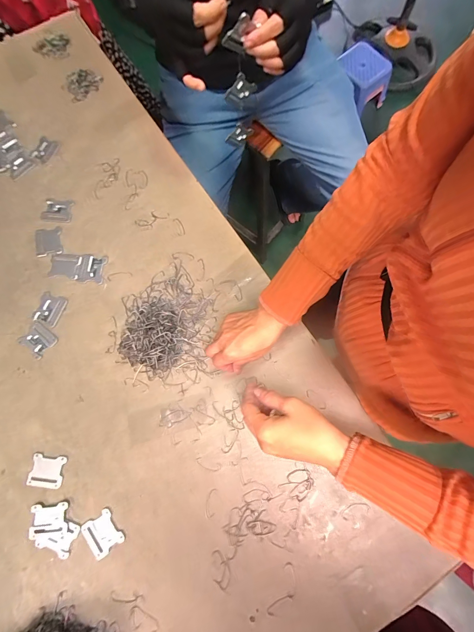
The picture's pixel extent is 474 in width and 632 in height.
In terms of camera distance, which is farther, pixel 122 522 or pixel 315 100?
pixel 315 100

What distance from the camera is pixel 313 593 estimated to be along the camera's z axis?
1.245 ft

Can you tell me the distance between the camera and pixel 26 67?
0.646m

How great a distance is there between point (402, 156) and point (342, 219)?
76mm

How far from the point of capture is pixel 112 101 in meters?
0.624

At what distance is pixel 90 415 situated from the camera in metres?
0.467

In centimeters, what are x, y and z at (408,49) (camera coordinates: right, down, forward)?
(100.6, -154.5, 176.7)

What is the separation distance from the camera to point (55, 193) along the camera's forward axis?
1.891ft

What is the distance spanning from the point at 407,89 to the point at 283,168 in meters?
1.188

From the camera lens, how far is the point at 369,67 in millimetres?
1486

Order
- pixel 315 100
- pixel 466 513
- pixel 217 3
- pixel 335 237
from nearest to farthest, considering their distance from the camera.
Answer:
pixel 466 513 → pixel 335 237 → pixel 217 3 → pixel 315 100

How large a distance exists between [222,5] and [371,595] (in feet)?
2.527

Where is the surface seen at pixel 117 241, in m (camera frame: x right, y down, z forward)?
(-0.206, -0.127, 0.543)

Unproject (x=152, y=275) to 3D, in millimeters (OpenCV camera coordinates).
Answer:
(-141, -65, 519)

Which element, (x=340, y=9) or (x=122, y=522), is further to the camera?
(x=340, y=9)

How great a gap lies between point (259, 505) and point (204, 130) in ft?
2.475

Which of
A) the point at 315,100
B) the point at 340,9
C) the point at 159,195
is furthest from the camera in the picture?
the point at 340,9

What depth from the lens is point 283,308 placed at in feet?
1.213

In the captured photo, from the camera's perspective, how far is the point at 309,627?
370 millimetres

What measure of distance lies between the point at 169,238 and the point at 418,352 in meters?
0.428

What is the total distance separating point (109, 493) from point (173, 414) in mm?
142

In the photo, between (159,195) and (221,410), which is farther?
(159,195)

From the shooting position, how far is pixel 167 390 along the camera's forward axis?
0.466 m
